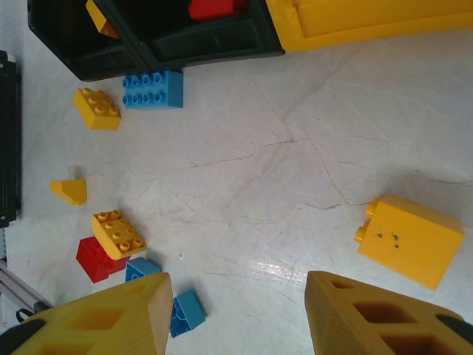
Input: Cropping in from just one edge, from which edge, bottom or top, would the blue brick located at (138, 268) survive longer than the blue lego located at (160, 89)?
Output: top
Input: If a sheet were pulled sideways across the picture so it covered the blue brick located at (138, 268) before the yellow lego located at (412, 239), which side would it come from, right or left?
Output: left
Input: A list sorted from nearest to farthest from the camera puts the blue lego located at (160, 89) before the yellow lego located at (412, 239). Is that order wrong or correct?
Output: wrong
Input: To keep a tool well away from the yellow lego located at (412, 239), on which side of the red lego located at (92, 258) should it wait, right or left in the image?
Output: left
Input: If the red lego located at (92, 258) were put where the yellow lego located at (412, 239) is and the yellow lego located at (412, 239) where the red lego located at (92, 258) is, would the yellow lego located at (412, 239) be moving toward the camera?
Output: no
